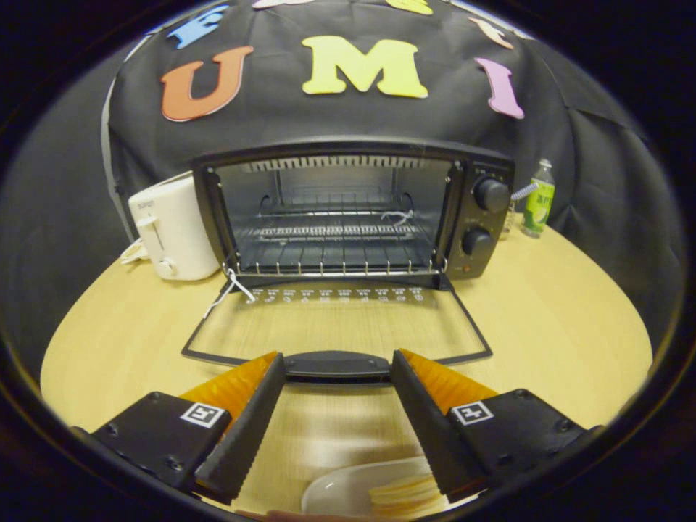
**In three-dimensional space, how far apart are the white pop-up toaster at pixel 170,228 and the black toaster oven at pixel 482,217? Give it in centimeters.**
The distance of the white pop-up toaster at pixel 170,228 from the black toaster oven at pixel 482,217 is about 36 centimetres.

**What's the depth to point 434,427? Give it in centimeters.**
The camera is separated from point 434,427 by 7 centimetres.

**Which is further into the scene, point 471,214 or point 299,269?**
Between point 471,214 and point 299,269, the object deeper in the scene is point 299,269.

**How far apart are point 236,111 and point 324,330 in real space, point to point? Give it in centimeters.**
The distance from point 236,111 to point 324,330 is 63 centimetres.

